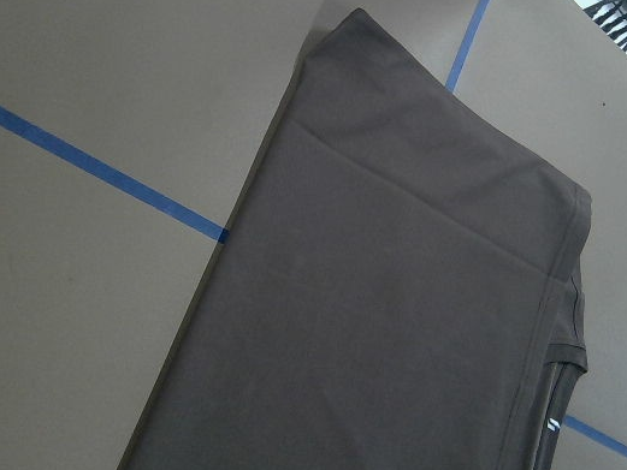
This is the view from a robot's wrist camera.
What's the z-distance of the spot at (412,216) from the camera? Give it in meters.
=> 0.464 meters
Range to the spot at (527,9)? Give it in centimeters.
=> 54.9 centimeters
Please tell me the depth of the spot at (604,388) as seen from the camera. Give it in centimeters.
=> 56.3 centimeters
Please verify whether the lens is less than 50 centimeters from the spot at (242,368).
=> yep
